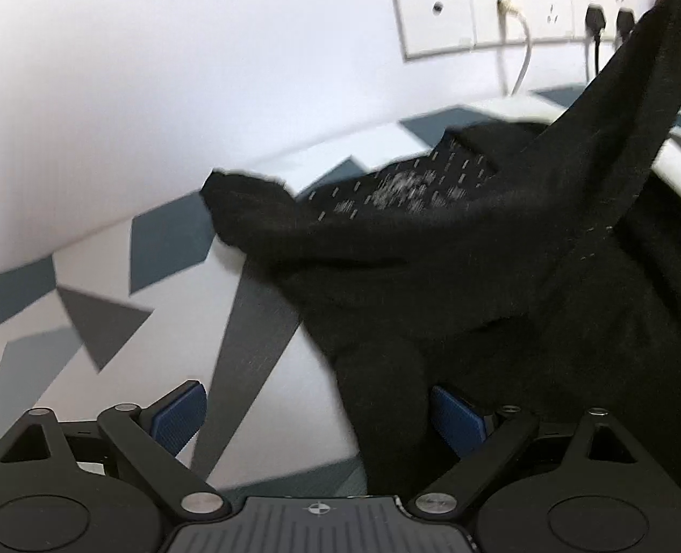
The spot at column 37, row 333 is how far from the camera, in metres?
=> 0.243 metres.
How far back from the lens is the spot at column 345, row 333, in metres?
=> 0.183 metres.
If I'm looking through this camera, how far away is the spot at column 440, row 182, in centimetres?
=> 27.0 centimetres.
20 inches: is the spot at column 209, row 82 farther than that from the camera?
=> No.
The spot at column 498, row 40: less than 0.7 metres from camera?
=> Yes.
